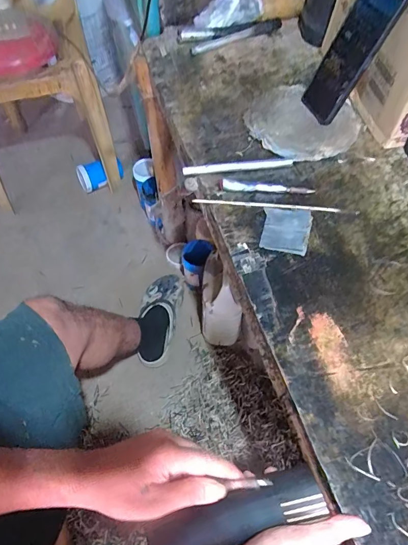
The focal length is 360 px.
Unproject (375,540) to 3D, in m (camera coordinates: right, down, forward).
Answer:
(0.154, 0.244, 0.308)

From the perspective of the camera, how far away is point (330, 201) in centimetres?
55.4

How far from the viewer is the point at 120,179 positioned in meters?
1.292

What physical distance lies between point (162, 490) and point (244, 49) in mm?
765

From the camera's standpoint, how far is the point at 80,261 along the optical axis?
1.141 meters

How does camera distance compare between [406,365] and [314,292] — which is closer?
[406,365]

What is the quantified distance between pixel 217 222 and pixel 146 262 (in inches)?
25.49

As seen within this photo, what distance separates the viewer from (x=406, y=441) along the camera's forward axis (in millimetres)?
361

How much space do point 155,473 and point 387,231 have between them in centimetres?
43.3

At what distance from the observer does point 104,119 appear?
1143 millimetres

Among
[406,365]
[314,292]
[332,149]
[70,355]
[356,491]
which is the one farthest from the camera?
[332,149]

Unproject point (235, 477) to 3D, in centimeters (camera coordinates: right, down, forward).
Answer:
(2.9, 19.2, 31.4)

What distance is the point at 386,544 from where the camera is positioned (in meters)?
0.307

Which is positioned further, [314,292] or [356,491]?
[314,292]

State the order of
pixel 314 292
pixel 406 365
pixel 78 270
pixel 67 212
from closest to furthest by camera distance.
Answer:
pixel 406 365 < pixel 314 292 < pixel 78 270 < pixel 67 212

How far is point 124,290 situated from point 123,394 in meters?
0.316

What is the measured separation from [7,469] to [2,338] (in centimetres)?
22.7

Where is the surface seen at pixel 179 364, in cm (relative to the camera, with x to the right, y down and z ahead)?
(-6.7, 24.8, 92.6)

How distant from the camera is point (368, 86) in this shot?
649 mm

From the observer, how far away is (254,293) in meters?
0.461

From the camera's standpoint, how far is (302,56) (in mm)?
741

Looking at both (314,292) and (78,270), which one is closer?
(314,292)

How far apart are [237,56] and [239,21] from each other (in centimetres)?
9.0
